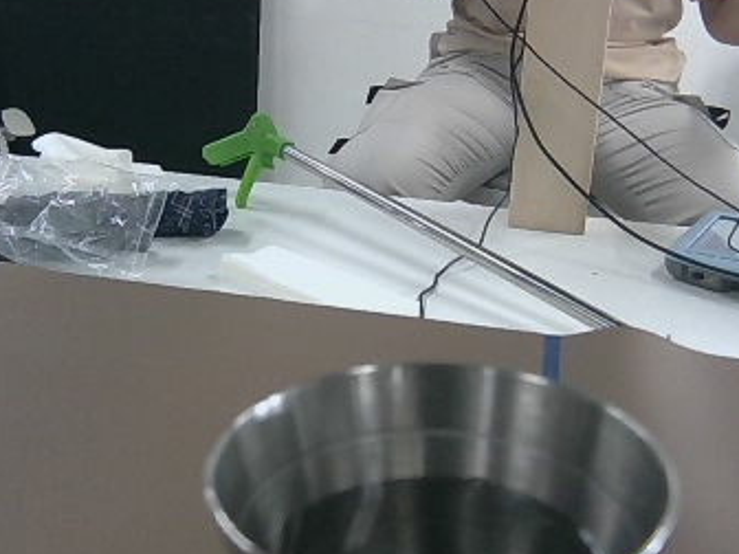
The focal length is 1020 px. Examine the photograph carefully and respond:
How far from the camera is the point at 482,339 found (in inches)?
25.57

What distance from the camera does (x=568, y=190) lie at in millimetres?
1227

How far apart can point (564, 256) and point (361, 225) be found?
0.243 meters

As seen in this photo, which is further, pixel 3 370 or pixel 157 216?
pixel 157 216

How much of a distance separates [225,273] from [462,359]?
44.3 cm

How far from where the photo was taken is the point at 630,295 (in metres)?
1.051

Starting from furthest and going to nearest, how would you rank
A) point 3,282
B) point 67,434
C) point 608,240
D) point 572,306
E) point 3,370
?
1. point 608,240
2. point 572,306
3. point 3,282
4. point 3,370
5. point 67,434

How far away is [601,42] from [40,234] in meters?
0.659

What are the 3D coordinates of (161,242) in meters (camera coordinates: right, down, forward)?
(-0.229, -0.038, 1.119)

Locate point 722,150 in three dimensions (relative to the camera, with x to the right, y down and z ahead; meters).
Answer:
(0.488, -0.176, 1.422)

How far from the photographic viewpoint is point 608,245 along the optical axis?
121.2cm

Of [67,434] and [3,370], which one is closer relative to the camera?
[67,434]

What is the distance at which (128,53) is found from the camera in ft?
8.092

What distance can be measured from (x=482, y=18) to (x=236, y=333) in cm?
116.9

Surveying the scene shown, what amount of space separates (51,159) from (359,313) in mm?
639

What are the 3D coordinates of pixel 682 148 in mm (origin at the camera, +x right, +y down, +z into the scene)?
(438, -180, 1436)

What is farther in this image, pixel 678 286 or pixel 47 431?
pixel 678 286

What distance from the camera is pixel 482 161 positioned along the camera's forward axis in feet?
5.106

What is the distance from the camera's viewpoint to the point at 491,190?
63.37 inches

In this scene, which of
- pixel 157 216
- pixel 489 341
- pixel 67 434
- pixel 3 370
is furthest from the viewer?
pixel 157 216

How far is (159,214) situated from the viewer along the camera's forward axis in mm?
1041

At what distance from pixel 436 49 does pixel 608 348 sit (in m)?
1.208

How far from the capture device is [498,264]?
983 millimetres
